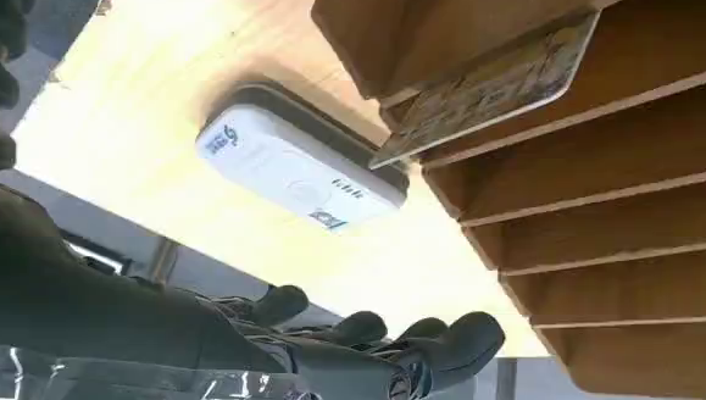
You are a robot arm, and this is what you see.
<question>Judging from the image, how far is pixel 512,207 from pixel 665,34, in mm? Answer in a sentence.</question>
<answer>The real-world distance between pixel 512,207 and pixel 665,34 is approximately 65 mm.</answer>
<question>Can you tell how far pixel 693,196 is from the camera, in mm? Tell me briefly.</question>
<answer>The image puts pixel 693,196 at a depth of 152 mm.</answer>
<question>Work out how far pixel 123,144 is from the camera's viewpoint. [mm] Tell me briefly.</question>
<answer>Pixel 123,144 lies at roughly 404 mm from the camera.</answer>
